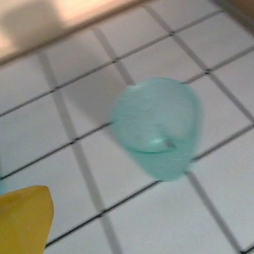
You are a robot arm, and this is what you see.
Right now, the translucent pale-teal cup located at [157, 127] is 17 cm from the gripper tips.
